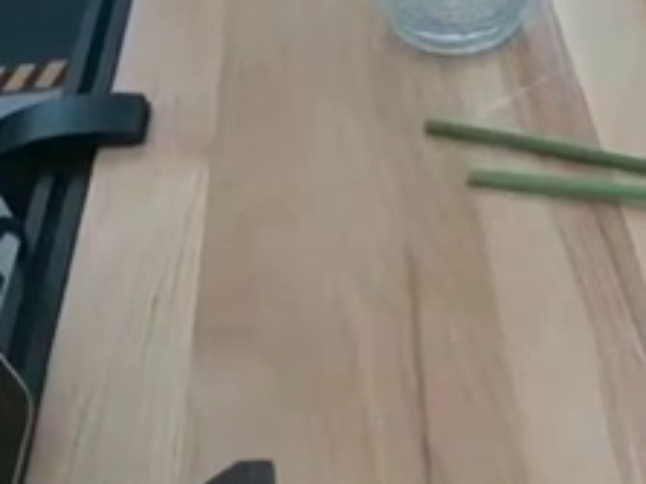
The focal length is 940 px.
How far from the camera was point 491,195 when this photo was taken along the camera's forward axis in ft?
1.052

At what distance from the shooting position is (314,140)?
0.355 m

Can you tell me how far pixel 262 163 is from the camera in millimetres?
349

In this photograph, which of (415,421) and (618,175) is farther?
(618,175)

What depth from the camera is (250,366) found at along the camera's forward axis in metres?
0.281

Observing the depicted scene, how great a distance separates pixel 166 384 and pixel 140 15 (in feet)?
0.691

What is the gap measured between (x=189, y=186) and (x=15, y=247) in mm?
63

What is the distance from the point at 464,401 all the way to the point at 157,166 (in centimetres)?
15.5

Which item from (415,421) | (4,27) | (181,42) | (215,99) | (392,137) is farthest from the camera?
(4,27)

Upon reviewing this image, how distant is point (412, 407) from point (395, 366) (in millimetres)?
16

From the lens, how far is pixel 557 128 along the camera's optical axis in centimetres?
34.2

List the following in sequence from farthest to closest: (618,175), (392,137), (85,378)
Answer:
(392,137) > (618,175) > (85,378)

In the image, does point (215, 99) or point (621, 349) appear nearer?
point (621, 349)

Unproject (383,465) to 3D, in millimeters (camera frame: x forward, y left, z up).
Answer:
(250, -17, -61)

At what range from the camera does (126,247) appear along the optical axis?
12.84 inches

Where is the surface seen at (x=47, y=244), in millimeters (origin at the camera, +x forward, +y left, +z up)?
(334, 94, -2)

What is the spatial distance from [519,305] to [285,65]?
0.159m

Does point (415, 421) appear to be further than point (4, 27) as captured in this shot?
No

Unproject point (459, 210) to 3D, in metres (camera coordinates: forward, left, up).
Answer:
(0.318, -0.047, 0.010)

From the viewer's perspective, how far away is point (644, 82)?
35.5 cm

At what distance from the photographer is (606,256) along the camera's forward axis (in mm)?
293

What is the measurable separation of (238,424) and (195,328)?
0.133ft

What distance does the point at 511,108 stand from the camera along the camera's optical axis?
35.3 cm
